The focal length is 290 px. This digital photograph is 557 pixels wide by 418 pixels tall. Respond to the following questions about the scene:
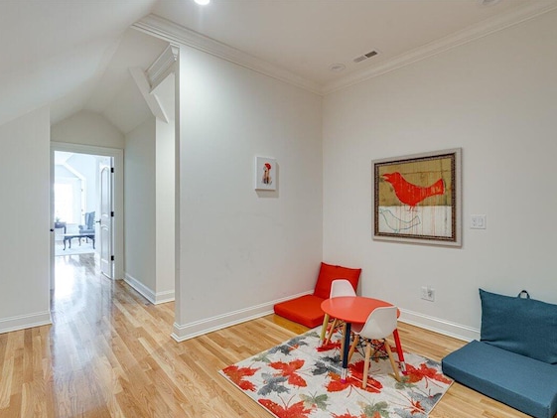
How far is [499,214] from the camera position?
8.62 feet

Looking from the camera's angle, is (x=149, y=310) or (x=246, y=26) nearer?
(x=246, y=26)

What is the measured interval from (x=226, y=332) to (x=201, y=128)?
6.91 feet

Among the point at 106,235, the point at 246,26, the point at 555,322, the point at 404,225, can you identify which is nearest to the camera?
the point at 555,322

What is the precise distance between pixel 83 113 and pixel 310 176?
381 centimetres

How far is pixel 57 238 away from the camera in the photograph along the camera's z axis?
10.4 metres

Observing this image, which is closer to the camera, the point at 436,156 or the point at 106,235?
the point at 436,156

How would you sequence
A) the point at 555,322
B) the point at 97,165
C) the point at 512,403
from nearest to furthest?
the point at 512,403
the point at 555,322
the point at 97,165

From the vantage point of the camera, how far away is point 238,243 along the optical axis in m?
3.22

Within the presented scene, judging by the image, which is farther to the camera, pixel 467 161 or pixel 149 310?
pixel 149 310

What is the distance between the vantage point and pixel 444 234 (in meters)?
2.93

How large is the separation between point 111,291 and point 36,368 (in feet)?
7.34

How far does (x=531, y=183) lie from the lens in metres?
2.47

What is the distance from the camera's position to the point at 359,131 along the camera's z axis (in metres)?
3.67

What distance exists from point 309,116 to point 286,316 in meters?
2.61

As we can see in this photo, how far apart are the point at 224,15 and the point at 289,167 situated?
178cm

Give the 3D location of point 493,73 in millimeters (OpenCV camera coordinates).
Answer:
(1945, -1220, 2660)

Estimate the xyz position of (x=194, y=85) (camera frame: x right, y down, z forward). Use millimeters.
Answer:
(-846, -1229, 2871)

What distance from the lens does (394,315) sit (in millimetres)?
2087

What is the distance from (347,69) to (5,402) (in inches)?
171

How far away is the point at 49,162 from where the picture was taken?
321 centimetres

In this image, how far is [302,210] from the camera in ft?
12.7

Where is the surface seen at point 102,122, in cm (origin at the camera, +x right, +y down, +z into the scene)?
(-296, -145, 480)
